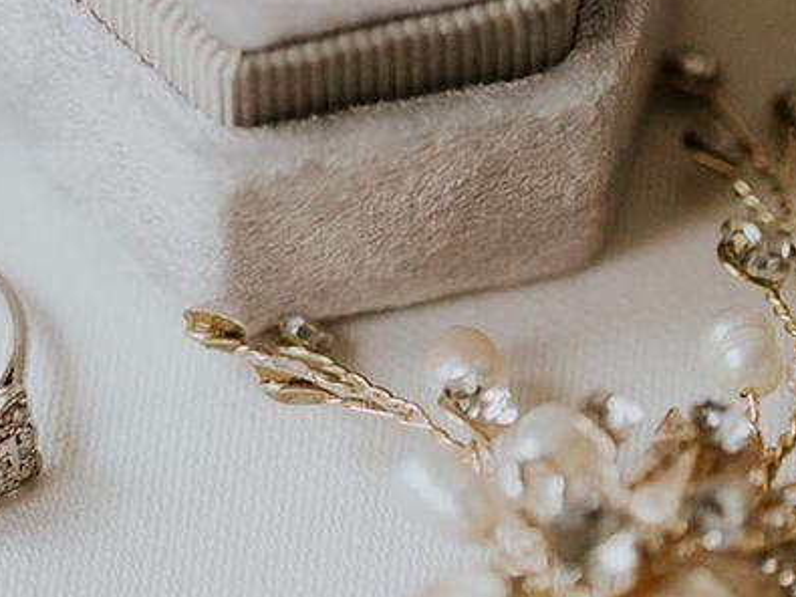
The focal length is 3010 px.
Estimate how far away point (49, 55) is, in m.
0.206
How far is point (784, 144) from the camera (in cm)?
21.9
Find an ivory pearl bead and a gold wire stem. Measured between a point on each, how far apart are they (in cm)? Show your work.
Ivory pearl bead: pixel (557, 462), depth ≈ 18.1 cm
Gold wire stem: pixel (321, 382), depth ≈ 20.6 cm
Difference in the image plane ≈ 1.4 cm
Depth difference = 20.6 − 18.1 = 2.5 cm
Distance = √(difference in the image plane² + depth difference²) = √(1.4² + 2.5²) = 2.9 cm
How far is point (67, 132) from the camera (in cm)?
21.0
